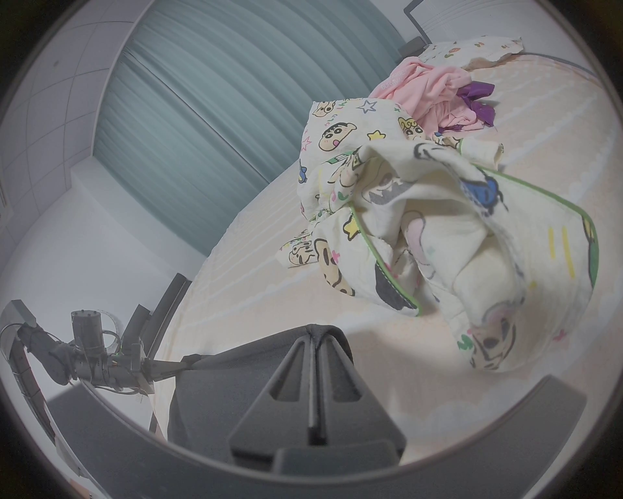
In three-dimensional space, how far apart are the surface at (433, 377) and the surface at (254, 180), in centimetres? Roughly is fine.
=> 178 centimetres.
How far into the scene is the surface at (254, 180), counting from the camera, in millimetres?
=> 1549 millimetres.
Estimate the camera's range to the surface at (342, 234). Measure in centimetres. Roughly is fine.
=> 11 centimetres.
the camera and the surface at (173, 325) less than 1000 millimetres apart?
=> Yes.
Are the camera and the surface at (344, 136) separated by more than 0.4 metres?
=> No.
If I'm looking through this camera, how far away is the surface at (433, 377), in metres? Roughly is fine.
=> 0.07 metres.
